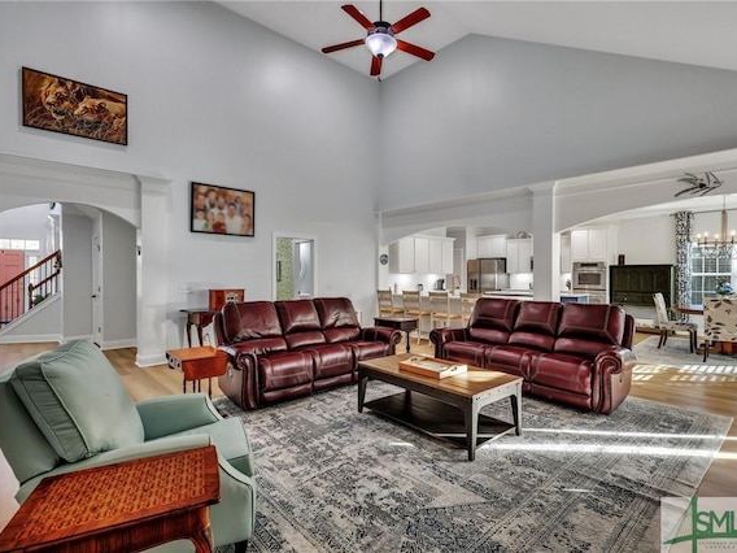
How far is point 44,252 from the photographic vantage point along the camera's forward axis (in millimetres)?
10741

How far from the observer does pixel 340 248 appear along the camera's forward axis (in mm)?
8027

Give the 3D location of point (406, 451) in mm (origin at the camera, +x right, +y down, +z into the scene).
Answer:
(285, 1285, 2835)

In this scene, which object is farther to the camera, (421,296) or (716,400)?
(421,296)

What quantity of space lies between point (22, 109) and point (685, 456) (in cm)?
745

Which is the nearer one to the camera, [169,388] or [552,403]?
[552,403]

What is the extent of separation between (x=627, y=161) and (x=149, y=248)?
6669 millimetres

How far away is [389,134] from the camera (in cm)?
837

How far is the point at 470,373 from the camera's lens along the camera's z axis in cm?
329

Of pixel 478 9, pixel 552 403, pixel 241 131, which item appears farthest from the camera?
pixel 241 131

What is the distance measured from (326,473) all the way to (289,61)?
7.09 meters

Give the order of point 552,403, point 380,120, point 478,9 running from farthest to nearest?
point 380,120 > point 478,9 > point 552,403

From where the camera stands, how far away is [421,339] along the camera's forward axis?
7482mm

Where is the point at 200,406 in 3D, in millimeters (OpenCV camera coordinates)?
(-952, 740, 2219)

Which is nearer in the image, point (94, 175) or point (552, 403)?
point (552, 403)

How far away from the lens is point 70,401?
147cm

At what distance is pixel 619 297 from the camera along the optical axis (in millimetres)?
8917

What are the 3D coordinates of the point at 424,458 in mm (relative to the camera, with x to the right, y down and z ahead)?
(401, 1286, 2713)

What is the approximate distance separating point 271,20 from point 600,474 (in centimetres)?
768

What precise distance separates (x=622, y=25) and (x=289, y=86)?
5.28 metres

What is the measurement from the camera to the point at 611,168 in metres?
5.07

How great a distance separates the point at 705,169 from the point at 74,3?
26.6 ft

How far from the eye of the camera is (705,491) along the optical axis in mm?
2297
